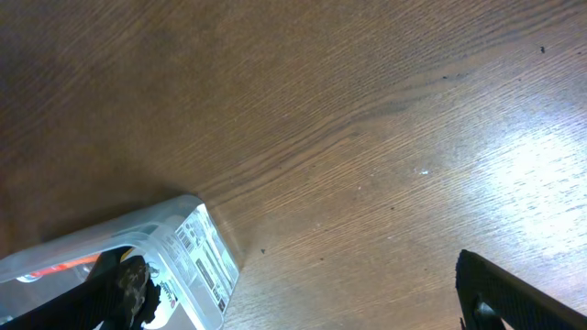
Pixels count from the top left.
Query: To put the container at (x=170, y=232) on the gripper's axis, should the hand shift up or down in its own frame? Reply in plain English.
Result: It's down.
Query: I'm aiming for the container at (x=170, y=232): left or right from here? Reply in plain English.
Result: For the container, it's left.
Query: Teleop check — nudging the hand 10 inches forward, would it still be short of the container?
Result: no
